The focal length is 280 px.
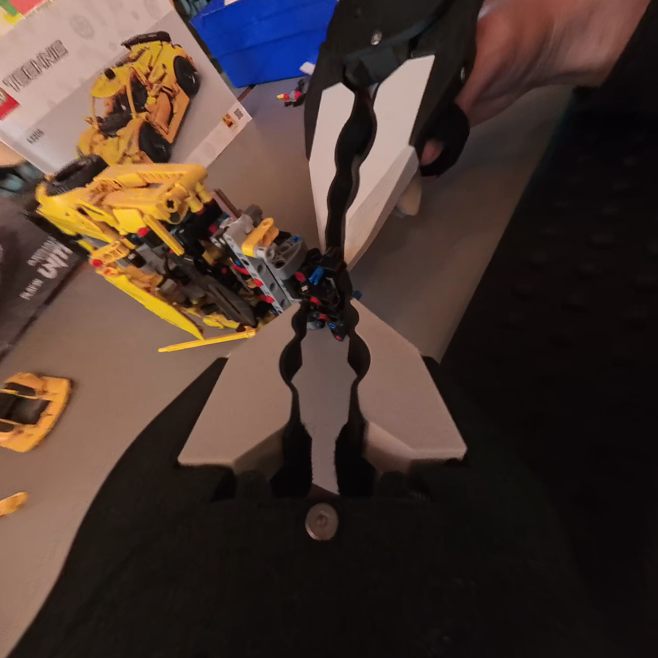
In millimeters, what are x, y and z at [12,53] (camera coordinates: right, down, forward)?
(-311, -271, 272)

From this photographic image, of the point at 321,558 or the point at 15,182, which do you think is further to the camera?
the point at 15,182

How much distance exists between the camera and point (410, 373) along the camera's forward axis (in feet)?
0.290

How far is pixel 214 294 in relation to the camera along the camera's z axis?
6.53 inches

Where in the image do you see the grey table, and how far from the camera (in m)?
[107,356], 0.291 m

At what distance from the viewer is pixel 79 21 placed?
300 millimetres

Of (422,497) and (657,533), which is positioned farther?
(657,533)

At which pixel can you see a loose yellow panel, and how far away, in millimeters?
(32,409), 286 millimeters

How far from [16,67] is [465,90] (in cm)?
42.7

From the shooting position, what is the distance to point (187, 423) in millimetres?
72

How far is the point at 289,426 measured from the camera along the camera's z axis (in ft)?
0.235

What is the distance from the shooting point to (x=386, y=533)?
4.8cm

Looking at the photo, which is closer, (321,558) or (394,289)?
(321,558)

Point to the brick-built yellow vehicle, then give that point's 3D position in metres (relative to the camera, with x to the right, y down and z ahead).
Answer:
(149, 249), at (-0.106, -0.047, 0.164)

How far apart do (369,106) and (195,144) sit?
1.161ft

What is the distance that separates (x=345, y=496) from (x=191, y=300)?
0.160m

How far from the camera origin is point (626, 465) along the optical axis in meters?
0.113

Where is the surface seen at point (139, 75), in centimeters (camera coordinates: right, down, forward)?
(-23.7, -31.7, 34.5)

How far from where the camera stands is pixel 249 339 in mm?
103

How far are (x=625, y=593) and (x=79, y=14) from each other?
0.609 meters
